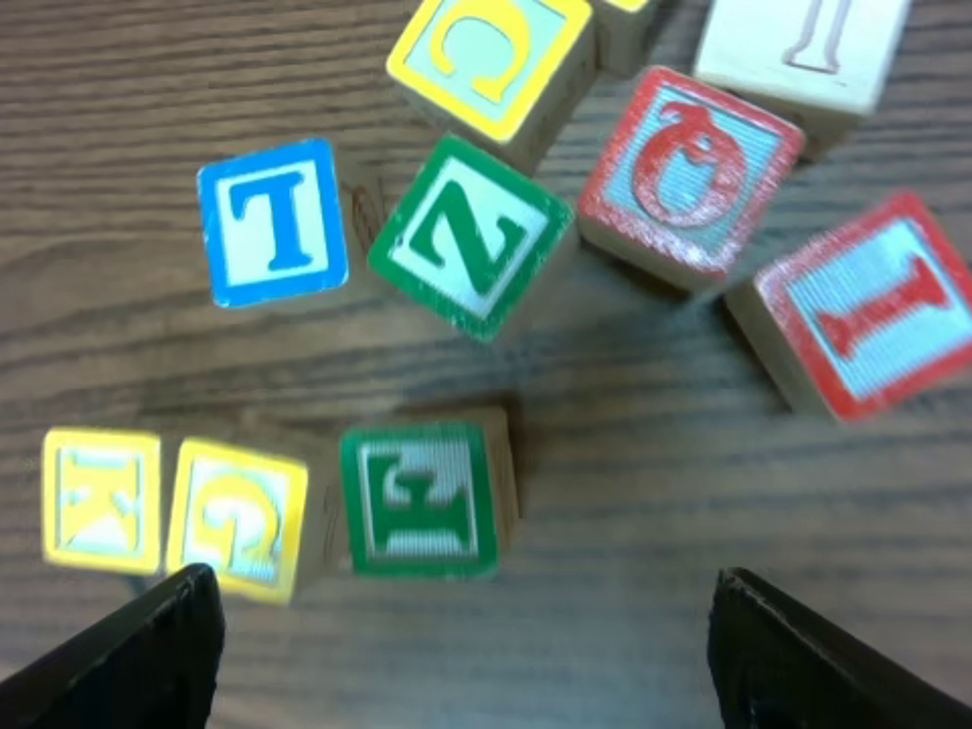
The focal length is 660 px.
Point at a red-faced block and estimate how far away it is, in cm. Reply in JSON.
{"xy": [699, 154], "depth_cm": 11.4}
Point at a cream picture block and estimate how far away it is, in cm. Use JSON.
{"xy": [798, 53], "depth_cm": 11.0}
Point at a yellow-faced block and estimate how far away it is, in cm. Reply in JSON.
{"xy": [100, 468], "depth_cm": 14.1}
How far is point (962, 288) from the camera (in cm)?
10.7
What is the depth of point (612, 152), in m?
0.118
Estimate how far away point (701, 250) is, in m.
0.115
